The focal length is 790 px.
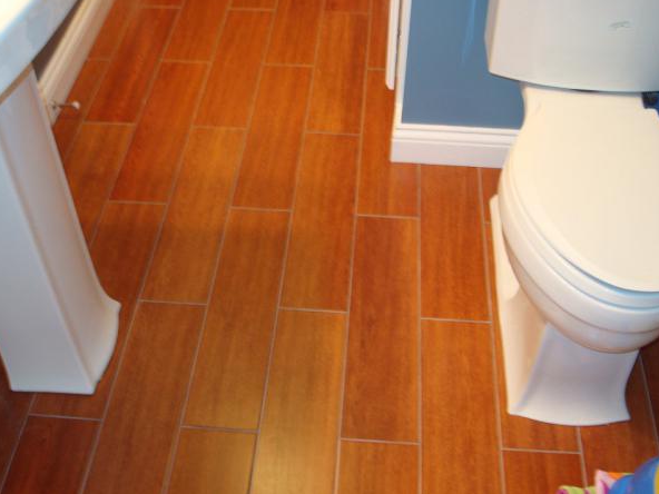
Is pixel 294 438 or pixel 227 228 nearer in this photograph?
pixel 294 438

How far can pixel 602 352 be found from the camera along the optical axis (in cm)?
138

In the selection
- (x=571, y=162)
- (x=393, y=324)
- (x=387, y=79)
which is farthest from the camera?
(x=387, y=79)

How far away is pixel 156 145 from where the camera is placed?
2.08m

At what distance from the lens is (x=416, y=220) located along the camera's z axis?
1.89 m

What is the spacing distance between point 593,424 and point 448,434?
0.29m

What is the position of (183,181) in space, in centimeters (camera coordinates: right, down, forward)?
(-37, -16, 198)

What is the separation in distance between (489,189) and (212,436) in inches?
36.2

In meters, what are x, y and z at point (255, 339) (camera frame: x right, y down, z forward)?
(-0.16, 0.19, 1.65)

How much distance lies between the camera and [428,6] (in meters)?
1.71

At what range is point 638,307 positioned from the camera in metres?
1.20

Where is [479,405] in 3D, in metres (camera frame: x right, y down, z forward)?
(0.29, 0.31, 1.54)

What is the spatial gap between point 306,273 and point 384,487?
533 millimetres

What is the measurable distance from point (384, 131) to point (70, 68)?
0.93 metres

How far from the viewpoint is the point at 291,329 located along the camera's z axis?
65.7 inches

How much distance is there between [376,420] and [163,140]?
0.99 m

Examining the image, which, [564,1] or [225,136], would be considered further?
[225,136]

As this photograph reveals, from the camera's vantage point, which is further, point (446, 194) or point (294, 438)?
point (446, 194)

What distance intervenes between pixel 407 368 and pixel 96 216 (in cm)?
85

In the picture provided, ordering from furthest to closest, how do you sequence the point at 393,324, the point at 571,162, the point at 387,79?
the point at 387,79
the point at 393,324
the point at 571,162

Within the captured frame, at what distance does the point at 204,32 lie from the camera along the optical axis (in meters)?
2.43

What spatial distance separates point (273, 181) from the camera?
6.48 ft

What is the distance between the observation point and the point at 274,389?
1574mm
